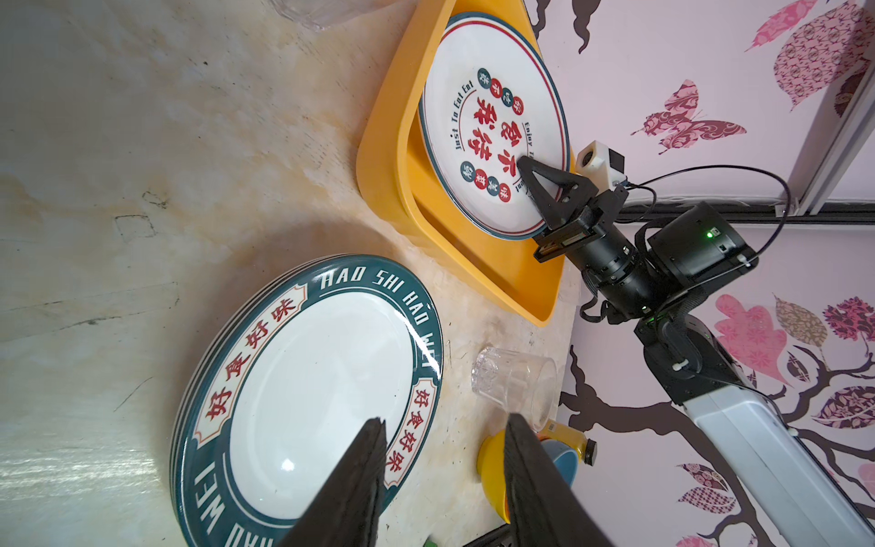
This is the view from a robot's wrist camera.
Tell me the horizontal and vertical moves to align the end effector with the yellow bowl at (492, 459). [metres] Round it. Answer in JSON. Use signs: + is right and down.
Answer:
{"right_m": 0.07, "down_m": 0.33}
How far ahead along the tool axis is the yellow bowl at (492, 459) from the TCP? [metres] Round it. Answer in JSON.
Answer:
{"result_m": 0.20}
